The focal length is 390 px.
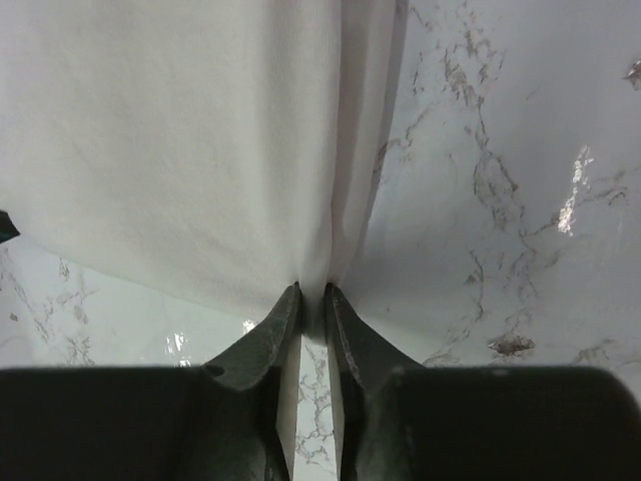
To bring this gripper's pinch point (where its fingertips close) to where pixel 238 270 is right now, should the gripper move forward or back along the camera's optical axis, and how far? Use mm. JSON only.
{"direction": "forward", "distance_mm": 20}

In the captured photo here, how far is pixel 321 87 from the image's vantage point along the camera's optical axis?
0.123 meters

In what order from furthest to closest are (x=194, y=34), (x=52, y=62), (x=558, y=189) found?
(x=52, y=62), (x=194, y=34), (x=558, y=189)

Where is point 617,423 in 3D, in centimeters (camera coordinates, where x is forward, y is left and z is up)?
(3.1, -2.4, -1.5)

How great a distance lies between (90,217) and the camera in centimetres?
20.5

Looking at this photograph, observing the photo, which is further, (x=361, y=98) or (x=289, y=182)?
(x=289, y=182)

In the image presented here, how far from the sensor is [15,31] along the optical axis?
0.182 m

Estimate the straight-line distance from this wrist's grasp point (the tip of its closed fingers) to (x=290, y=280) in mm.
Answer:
13

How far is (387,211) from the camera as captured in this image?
0.131 metres

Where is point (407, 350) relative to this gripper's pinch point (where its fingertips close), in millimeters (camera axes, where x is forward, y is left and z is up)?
(-3, -35, -20)

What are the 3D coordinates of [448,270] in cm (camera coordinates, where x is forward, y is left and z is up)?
(12.8, -4.2, -0.9)

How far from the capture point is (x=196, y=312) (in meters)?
0.193

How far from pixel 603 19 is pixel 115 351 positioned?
0.274 meters

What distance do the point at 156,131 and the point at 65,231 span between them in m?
0.098

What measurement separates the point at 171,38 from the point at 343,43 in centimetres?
7.1

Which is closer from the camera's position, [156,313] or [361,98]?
[361,98]

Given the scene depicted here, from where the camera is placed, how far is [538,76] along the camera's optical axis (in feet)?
0.325

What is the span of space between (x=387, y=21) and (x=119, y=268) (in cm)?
17.6

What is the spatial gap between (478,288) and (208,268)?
0.113 metres

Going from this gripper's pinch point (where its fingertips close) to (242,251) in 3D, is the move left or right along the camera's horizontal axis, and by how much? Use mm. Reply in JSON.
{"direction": "left", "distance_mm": 30}

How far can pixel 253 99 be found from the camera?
0.137 m

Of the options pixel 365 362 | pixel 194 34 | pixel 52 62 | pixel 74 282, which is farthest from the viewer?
pixel 74 282

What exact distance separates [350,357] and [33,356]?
0.326m

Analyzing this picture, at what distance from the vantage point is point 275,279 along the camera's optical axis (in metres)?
0.161

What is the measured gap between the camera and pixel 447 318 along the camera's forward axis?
0.134m

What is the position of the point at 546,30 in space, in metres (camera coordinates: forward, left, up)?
(0.095, -0.056, 0.052)

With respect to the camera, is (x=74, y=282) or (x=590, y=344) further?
(x=74, y=282)
